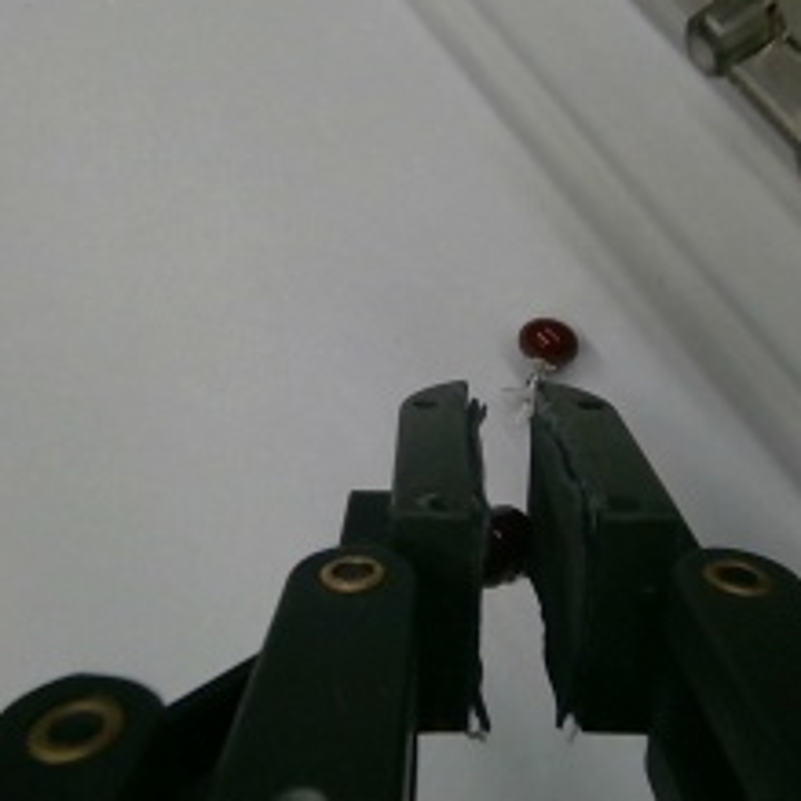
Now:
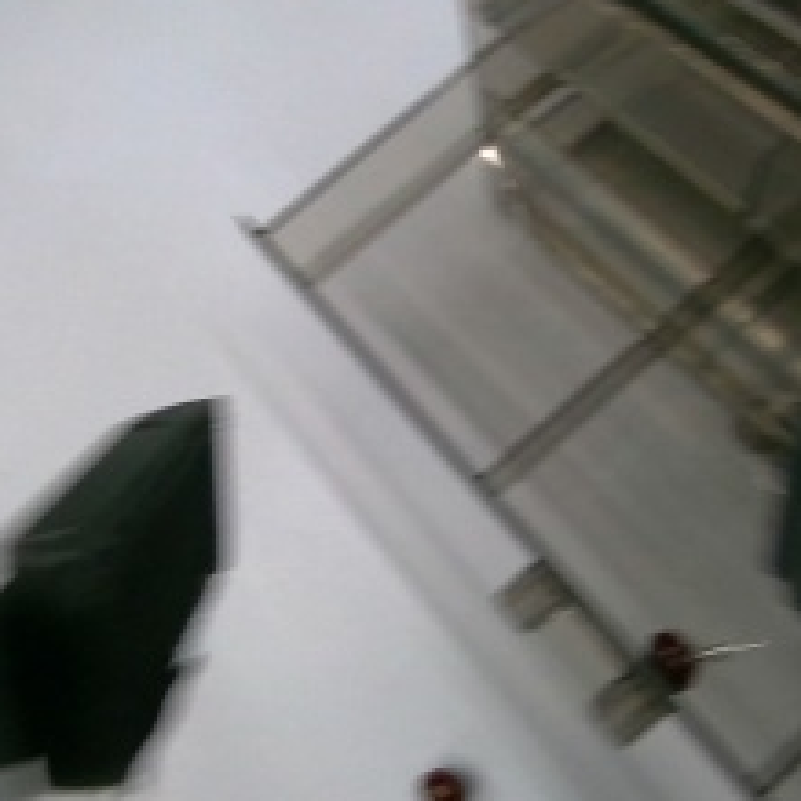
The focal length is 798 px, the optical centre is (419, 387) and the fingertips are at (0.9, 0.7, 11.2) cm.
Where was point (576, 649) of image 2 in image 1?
[788, 83]
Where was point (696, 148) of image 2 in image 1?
out of view
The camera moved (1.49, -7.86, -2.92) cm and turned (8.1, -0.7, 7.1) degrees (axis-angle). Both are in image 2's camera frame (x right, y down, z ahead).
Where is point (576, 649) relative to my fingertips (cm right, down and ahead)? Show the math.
Same point in image 1: (788, 83)
Lens distortion: small
Without the rotation = (788, 83) rotated by (-8.1, 0.7, -7.1) degrees = (751, 164)
Shift in y = 164 − 649 = -485 px
Pixels from centre = 164 − 387 = -223 px
Depth = (focal length × move down − pixels from centre × move ahead) ÷ shift = (798 × (-7.86) − (-223) × (-2.92)) ÷ (-485) = (-6272.28 − 651.16) ÷ (-485) = -6923.44 ÷ (-485) = 14.3 cm
Right of the camera = (x − centre x) × depth ÷ focal length = (576 − 419) × 14.3 ÷ 798 = 2.8 cm
Down from the camera = (y − centre y) × depth ÷ focal length = (649 − 387) × 14.3 ÷ 798 = 4.7 cm
Offset = (right, down, depth) − fingertips = (2.8, 4.7, 14.3) − (0.9, 0.7, 11.2) = (1.9, 4.0, 3.1) cm
Is that point where the fingertips would close? no
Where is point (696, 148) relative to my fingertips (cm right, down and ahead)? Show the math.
Same point in image 1: out of view, so can't triangulate
Depth by eye ≈ 14.4 cm
Right of the camera = (x − centre x) × depth ÷ focal length = (696 − 419) × 14.4 ÷ 798 = 5.0 cm
Down from the camera = (y − centre y) × depth ÷ focal length = (148 − 387) × 14.4 ÷ 798 = -4.3 cm
Offset = (right, down, depth) − fingertips = (5.0, -4.3, 14.4) − (0.9, 0.7, 11.2) = (4.1, -5.0, 3.2) cm
Is that point where the fingertips would close? no
